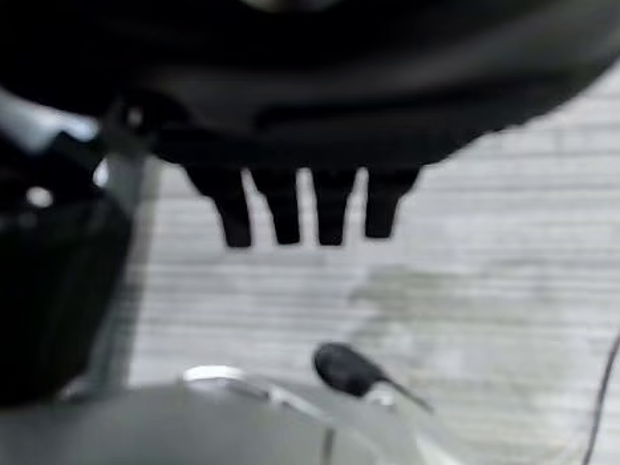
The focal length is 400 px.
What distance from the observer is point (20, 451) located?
75 millimetres

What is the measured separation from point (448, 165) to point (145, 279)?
0.498 m

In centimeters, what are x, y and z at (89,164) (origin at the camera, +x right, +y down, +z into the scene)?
(-4.7, -1.5, 8.9)

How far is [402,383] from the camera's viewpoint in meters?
0.523

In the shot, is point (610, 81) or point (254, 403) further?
point (610, 81)

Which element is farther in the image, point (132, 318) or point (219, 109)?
point (132, 318)

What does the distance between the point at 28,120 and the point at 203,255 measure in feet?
1.876

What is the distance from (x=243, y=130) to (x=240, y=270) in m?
0.561

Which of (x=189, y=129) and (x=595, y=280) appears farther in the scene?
(x=595, y=280)

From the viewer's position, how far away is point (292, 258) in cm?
60.1

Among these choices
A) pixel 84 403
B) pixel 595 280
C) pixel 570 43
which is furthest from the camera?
pixel 595 280

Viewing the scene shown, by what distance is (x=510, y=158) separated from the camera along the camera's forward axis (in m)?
0.553

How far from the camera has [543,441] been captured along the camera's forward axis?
47.8 centimetres

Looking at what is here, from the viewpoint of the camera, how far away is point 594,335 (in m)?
0.487

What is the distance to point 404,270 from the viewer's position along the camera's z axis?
55.6 cm

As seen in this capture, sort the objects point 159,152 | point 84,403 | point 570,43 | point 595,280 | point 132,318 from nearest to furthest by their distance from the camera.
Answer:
point 570,43 → point 159,152 → point 84,403 → point 595,280 → point 132,318

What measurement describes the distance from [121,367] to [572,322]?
2.091 ft

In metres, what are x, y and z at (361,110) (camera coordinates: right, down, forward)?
(0.008, -0.019, 0.062)

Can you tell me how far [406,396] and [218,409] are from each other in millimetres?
371

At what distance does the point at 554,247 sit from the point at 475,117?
54.2cm

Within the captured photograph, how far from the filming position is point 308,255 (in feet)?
1.958

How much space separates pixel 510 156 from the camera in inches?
21.81

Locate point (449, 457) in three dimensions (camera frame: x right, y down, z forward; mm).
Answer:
(108, 174, 299)
